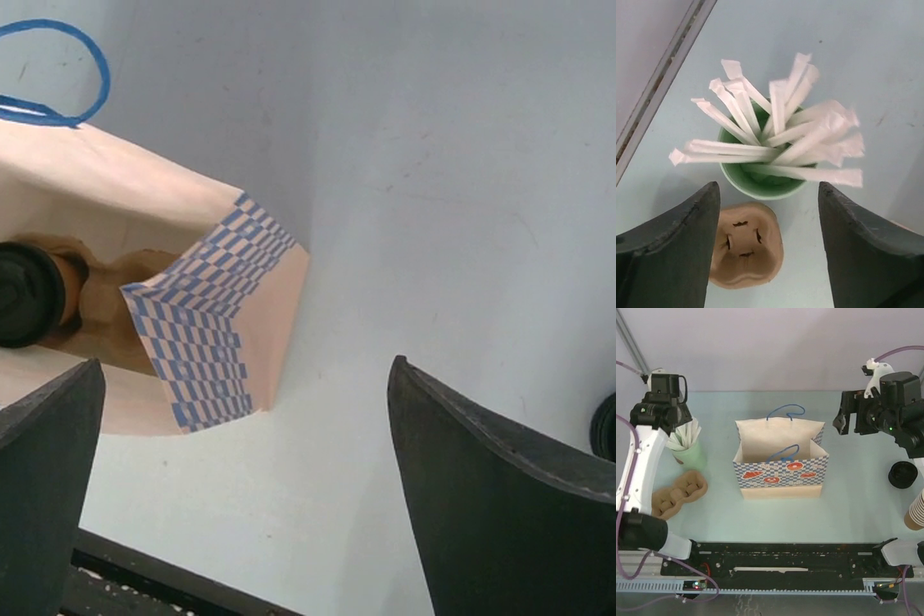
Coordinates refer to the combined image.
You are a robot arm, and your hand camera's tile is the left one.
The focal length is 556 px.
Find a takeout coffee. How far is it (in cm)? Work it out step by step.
Location: (15, 295)
Edge pixels: (15, 349), (27, 244)
Size in pixels = √((27 - 15)² + (349 - 244)²) = 106 px
Physical size ≈ 8.6 cm
Distance from the camera = focal length · physical size / size in pixels = 556 · 8.6 / 106 = 45.1 cm
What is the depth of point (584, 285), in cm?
47.9
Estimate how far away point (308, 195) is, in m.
0.531
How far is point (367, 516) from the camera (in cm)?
49.1
